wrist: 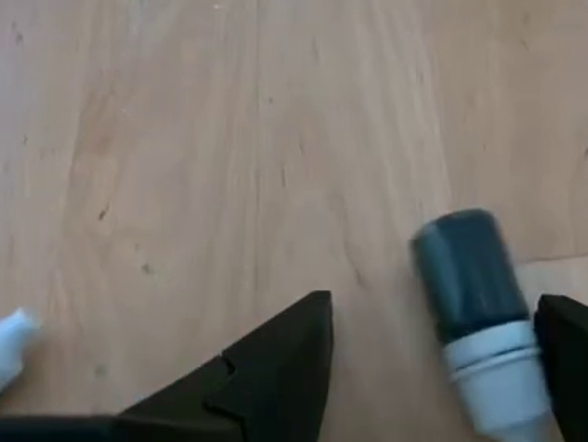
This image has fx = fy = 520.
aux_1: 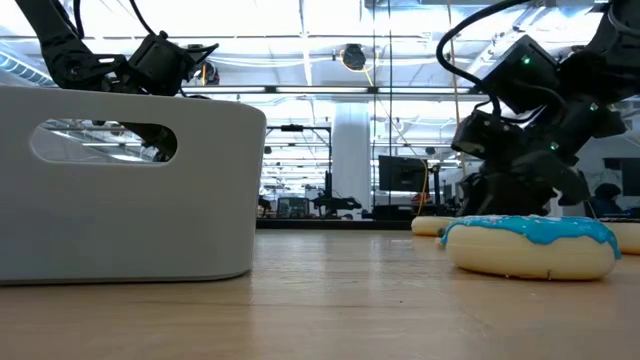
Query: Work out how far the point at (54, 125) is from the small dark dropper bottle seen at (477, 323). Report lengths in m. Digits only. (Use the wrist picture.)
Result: 0.118
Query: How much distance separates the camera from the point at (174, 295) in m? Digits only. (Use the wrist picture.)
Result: 0.120
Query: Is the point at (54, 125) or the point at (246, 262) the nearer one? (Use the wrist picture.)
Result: point at (246, 262)
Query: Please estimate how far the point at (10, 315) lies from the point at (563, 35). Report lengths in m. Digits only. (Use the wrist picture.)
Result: 0.153
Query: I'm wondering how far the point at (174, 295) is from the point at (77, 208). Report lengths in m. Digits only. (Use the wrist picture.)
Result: 0.035
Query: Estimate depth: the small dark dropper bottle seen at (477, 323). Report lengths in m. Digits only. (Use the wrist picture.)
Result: 0.091
